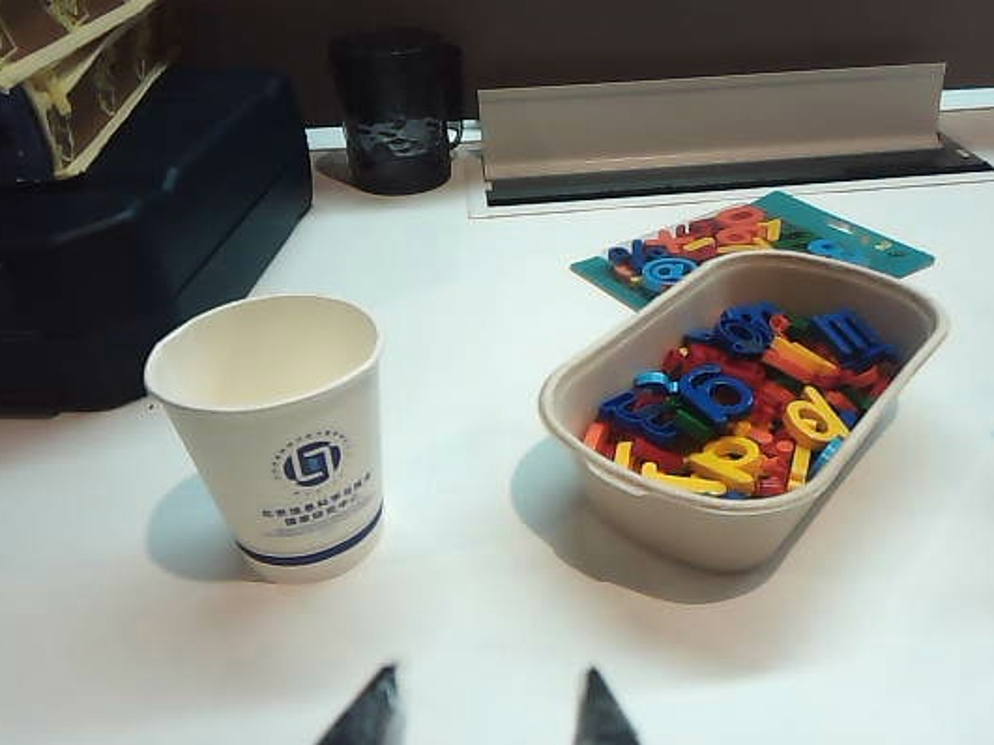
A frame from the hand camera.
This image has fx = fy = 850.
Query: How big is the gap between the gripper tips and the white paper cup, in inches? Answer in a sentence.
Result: Distance from the claw tips to the white paper cup is estimated at 10 in.
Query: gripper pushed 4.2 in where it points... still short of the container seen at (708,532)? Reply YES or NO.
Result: YES.
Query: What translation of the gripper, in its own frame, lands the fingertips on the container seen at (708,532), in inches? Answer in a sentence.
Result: Move the gripper 2 in to the right, 4 in down and 6 in forward.
